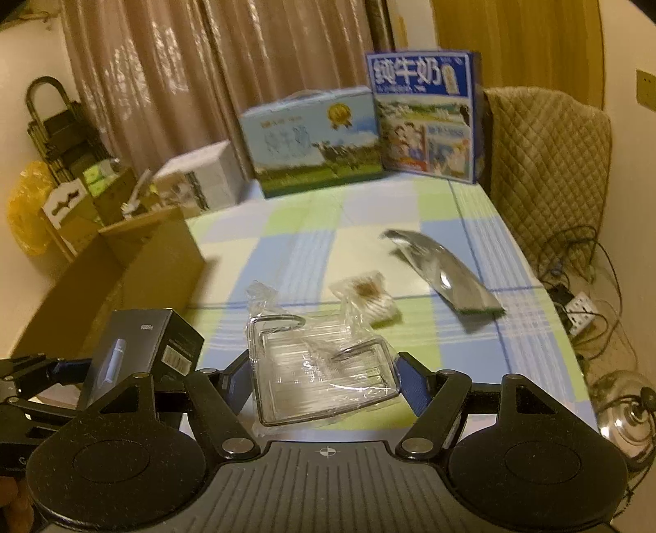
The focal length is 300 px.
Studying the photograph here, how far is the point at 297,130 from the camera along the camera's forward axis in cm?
56.4

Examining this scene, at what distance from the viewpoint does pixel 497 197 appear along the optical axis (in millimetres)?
644

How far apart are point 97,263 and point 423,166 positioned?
2.297ft

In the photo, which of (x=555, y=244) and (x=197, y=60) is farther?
(x=197, y=60)

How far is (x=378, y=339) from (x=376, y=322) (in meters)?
0.228

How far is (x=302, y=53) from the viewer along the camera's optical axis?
3.860 feet

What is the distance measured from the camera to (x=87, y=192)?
124.5 centimetres

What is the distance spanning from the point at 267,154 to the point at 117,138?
1634mm

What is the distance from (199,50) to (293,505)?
1735 mm

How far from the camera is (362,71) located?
1.172m

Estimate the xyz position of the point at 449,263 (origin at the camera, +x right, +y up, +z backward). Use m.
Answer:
(0.145, 0.025, -0.345)

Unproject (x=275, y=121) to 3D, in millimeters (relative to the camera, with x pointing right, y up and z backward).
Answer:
(-104, 327, -550)

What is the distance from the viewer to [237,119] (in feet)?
4.532

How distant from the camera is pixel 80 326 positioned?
15.98 inches

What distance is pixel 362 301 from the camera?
36.1cm

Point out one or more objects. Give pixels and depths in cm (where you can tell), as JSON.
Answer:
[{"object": "white box", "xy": [201, 176], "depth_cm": 62.0}, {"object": "silver foil bag", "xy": [446, 270], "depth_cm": 33.9}, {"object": "quilted chair", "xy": [545, 163], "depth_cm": 57.0}, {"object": "cotton swab pack", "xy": [369, 295], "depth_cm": 35.9}, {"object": "clear plastic-wrapped wire rack", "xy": [323, 369]}]

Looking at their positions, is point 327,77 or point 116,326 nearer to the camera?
point 116,326

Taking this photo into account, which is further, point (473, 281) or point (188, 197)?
point (188, 197)
